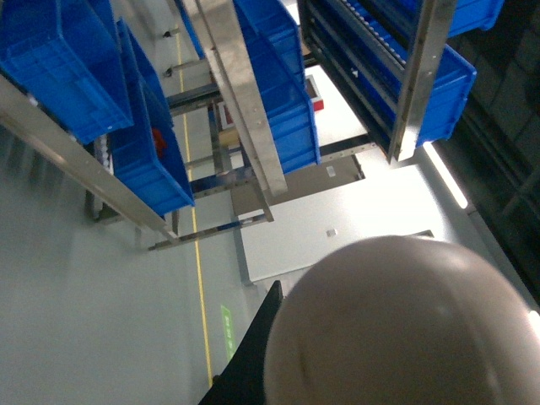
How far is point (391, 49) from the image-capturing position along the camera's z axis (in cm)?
116.8

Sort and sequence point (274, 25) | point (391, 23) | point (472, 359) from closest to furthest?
1. point (472, 359)
2. point (391, 23)
3. point (274, 25)

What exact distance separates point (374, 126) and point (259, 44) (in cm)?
58.4

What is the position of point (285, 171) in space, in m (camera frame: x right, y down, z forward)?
(0.033, -0.149, 1.302)

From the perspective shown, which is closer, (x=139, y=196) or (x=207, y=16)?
(x=207, y=16)

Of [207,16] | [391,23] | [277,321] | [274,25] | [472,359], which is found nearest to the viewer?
[472,359]

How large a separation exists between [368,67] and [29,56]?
1118 millimetres

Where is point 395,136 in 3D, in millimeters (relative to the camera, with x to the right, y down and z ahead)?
(438, -275, 1250)

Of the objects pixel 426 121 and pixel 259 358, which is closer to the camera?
pixel 259 358

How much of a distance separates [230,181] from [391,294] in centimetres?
149.8

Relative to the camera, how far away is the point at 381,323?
0.076m

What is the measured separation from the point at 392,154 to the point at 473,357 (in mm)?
1342

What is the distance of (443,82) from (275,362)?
1.297 metres

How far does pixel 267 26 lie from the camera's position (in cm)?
147.6

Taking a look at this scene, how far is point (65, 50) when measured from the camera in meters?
0.817

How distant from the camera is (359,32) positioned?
50.92 inches

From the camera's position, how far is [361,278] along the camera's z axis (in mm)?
84

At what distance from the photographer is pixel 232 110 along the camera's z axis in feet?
3.122

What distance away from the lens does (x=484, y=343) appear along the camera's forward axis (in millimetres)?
69

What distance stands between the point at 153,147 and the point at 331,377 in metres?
1.246

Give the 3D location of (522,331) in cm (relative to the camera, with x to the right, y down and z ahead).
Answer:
(5.3, 2.6, 7.2)

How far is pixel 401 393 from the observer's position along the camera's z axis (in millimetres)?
69
